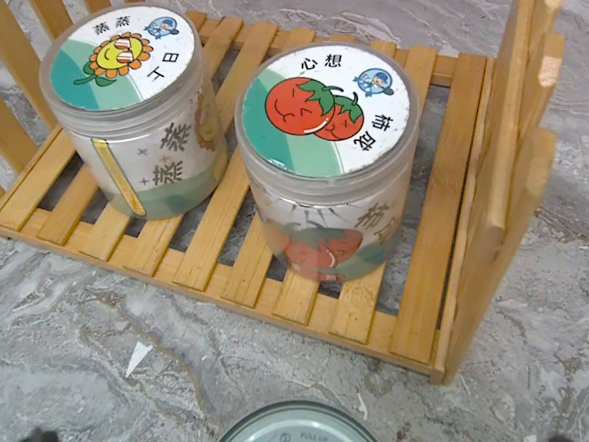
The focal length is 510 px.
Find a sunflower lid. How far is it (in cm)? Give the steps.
Location: (122, 58)
Edge pixels: (54, 91), (190, 23)
Span in pixels = sqrt((190 - 54)^2 + (91 - 23)^2) = 152 px
Actual span ≈ 7.6 cm
Distance = focal length * actual span / span in pixels = 510 * 7.6 / 152 = 25.5 cm
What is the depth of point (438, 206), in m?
0.298
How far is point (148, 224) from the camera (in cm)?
30.9
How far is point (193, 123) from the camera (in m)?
0.276
